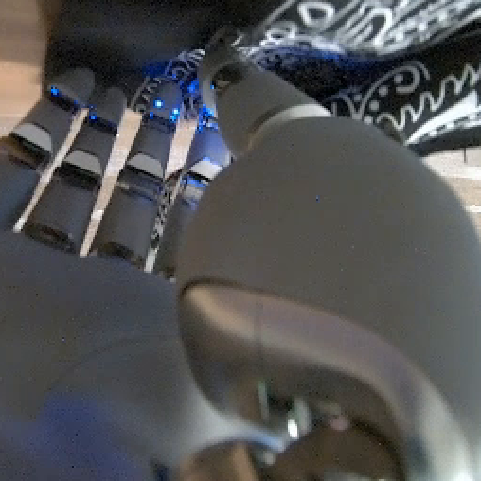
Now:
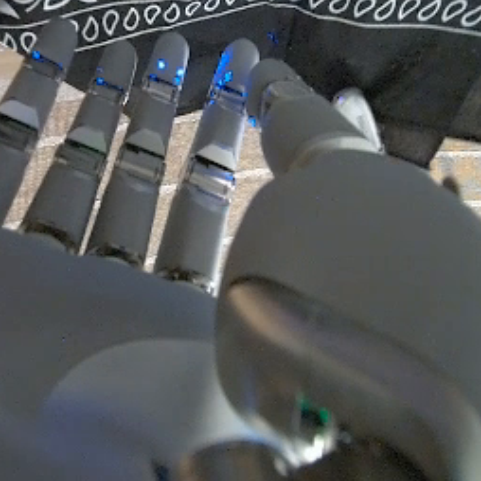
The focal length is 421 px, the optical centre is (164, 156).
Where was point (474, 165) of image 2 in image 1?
out of view
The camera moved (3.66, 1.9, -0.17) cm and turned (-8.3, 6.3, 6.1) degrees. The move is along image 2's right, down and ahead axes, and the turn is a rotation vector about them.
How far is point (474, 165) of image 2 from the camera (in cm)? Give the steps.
In image 1: out of view, so can't triangulate
Depth by eye ≈ 92.7 cm
